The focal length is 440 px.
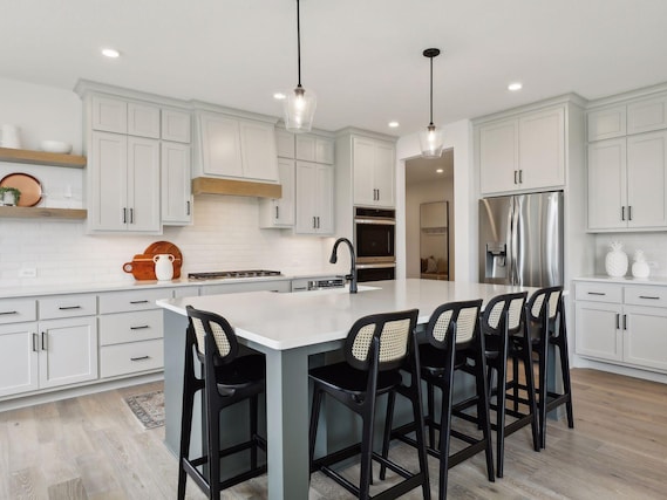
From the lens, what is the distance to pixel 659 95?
12.9ft

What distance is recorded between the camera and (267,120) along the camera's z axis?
4.78 meters

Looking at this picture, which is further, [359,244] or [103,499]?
[359,244]

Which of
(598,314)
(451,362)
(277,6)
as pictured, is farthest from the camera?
(598,314)

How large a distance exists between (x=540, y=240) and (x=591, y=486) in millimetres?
2580

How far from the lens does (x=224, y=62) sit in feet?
11.2

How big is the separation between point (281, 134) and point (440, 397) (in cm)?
351

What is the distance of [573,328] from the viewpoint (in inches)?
166

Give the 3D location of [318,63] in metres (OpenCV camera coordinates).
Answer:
(-0.12, -1.48, 3.45)

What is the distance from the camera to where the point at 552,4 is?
8.55 feet

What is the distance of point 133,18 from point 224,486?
2722 mm

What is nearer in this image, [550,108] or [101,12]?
[101,12]

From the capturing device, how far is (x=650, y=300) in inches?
148

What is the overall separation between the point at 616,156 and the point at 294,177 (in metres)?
3.35

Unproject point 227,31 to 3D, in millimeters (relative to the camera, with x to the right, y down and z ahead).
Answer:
(-707, -1469, 2921)

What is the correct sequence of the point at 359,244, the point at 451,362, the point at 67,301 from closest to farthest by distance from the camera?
the point at 451,362
the point at 67,301
the point at 359,244

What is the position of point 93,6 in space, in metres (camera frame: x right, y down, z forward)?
(-1.42, -1.44, 2.59)

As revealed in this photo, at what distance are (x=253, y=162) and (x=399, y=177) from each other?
209 cm

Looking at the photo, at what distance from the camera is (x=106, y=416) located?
3130 mm

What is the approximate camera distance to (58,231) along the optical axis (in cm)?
390

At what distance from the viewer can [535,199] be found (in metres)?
4.34

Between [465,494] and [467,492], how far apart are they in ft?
0.07

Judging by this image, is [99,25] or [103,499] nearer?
[103,499]
